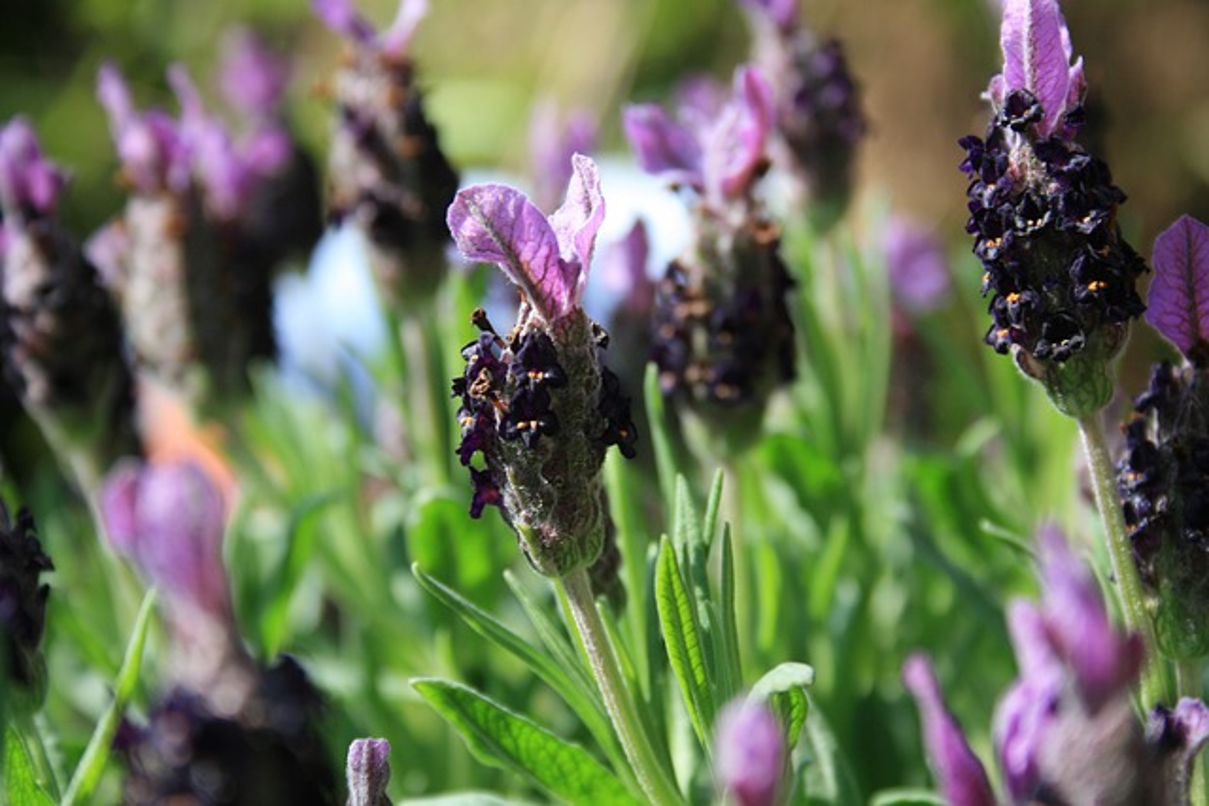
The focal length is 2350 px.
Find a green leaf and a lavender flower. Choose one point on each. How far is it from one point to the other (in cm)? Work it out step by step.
Green leaf: at (684, 642), depth ≈ 22.7 cm
Lavender flower: at (539, 374), depth ≈ 21.4 cm
Offset in the image plane ≈ 2.9 cm
Depth offset = 22.7 − 21.4 = 1.3 cm
Straight-line distance = √(offset in the image plane² + depth offset²) = √(2.9² + 1.3²) = 3.2 cm
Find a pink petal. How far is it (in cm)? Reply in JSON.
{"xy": [578, 223], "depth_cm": 21.3}
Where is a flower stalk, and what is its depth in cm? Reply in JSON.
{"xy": [1121, 559], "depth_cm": 22.0}
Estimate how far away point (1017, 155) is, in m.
0.218
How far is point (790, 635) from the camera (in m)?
0.293
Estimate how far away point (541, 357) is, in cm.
21.5
